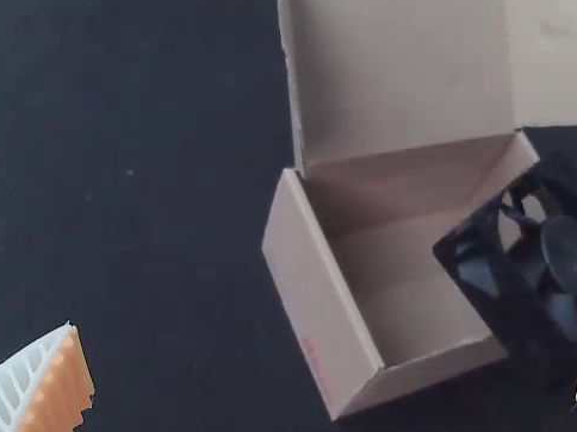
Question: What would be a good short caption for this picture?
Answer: Open cardboard box on a dark surface

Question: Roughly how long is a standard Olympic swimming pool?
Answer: 50 metres

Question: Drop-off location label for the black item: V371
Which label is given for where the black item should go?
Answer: The black item should go to V371.

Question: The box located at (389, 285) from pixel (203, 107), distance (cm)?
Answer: Roughly 19.7 cm.

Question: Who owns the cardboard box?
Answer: The photo doesn't show who owns it, so I can't tell.

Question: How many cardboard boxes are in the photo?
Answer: There is one cardboard box.

